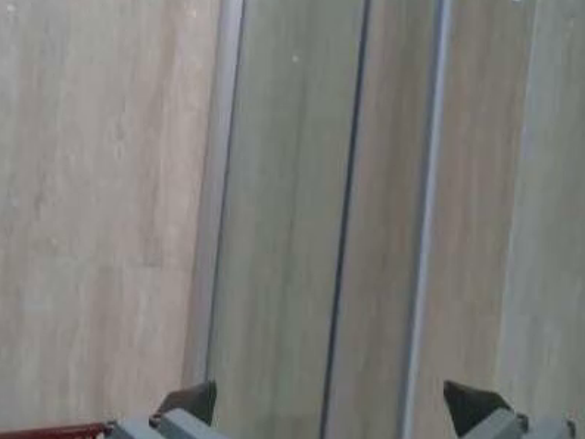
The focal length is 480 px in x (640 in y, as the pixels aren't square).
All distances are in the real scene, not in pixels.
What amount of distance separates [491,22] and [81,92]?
3.196 feet

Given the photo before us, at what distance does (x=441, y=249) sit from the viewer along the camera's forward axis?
1.150 meters

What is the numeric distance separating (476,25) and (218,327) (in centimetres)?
85.1

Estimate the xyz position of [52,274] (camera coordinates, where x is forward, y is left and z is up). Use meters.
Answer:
(0.747, 0.369, -0.064)

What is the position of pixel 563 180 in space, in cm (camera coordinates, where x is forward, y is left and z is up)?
(116.0, -66.1, 7.2)

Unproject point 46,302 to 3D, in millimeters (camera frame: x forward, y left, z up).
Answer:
(744, 377, -96)

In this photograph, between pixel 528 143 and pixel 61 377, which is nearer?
pixel 61 377

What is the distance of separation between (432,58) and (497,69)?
33.47 inches

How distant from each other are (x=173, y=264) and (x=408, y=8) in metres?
0.511

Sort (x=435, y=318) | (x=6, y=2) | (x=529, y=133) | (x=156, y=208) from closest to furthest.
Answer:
(x=6, y=2) < (x=156, y=208) < (x=435, y=318) < (x=529, y=133)

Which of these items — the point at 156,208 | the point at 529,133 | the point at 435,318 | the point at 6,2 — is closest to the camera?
the point at 6,2

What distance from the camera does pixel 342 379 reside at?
1.717ft

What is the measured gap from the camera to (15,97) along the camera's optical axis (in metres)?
0.714

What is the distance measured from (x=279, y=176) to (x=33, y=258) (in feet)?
1.264

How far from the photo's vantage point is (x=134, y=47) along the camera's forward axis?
0.791 metres

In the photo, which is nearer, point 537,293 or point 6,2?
point 6,2

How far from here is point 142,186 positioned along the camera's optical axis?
804mm

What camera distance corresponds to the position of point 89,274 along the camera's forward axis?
2.529ft

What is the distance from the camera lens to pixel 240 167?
0.826 m

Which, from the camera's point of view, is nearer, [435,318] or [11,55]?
[11,55]

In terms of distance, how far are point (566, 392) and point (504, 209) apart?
0.371m

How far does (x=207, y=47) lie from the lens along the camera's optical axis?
0.848 metres

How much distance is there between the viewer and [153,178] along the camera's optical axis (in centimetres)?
81.3
